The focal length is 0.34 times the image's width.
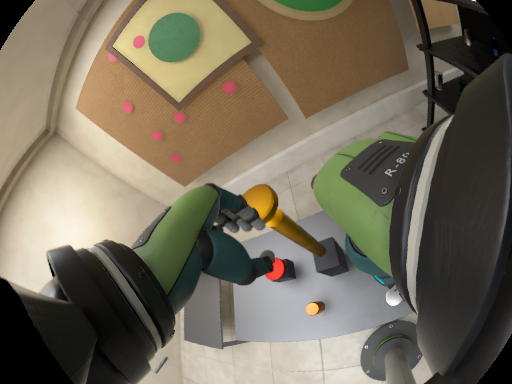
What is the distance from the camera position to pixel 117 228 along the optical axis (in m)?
1.93

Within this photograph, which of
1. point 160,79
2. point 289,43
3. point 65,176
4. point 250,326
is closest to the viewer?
point 250,326

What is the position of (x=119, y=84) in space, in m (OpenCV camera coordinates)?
(-1.279, -1.007, 1.079)

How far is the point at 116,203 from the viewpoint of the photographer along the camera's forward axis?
2.06 metres

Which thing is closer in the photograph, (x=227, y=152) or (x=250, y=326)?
(x=250, y=326)

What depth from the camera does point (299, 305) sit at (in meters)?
0.66

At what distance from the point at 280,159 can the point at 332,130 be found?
2.369 feet

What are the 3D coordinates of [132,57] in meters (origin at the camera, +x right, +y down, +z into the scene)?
(-1.050, -1.143, 0.920)

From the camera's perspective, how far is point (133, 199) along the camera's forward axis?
2.35m

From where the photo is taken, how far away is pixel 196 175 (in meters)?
2.13

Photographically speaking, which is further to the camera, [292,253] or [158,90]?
[158,90]

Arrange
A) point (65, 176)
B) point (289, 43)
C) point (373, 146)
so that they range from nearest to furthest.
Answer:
point (373, 146)
point (289, 43)
point (65, 176)

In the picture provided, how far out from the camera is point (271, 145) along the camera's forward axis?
208.5 cm

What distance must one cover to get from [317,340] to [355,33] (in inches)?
104.24

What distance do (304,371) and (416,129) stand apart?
8.960 ft

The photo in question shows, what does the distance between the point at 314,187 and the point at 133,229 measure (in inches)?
111.43

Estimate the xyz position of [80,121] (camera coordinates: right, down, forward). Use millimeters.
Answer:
(-2304, -925, 1350)

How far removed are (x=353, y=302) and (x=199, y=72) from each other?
70.51 inches

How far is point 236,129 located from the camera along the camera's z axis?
167.9 centimetres

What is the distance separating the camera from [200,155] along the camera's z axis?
189.4 centimetres

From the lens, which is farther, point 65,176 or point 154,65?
point 65,176

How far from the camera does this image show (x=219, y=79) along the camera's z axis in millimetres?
1260

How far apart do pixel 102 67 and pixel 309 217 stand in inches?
83.61
